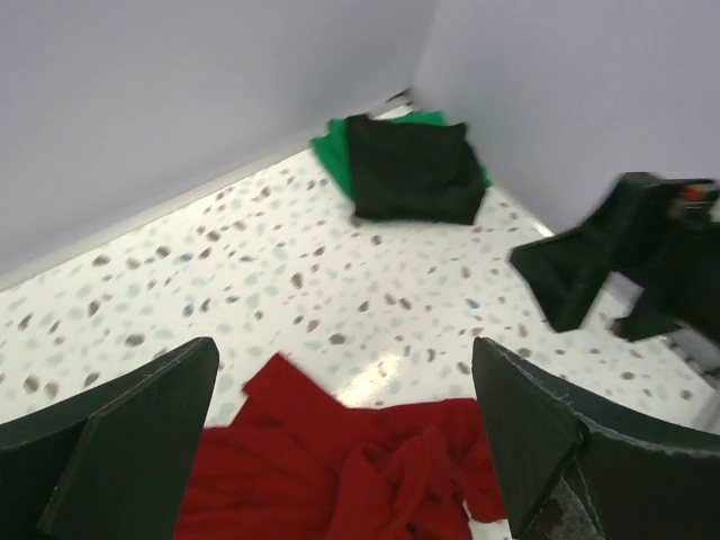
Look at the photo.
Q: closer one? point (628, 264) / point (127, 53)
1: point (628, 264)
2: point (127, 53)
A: 1: point (628, 264)
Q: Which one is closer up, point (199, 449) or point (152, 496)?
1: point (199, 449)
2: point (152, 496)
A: 2: point (152, 496)
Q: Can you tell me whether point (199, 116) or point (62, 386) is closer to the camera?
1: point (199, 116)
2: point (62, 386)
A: 2: point (62, 386)
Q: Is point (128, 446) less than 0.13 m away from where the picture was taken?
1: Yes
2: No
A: 1: Yes
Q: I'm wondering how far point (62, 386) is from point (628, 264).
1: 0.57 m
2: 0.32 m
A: 1: 0.57 m
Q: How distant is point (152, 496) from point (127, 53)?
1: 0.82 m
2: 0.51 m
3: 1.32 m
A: 2: 0.51 m
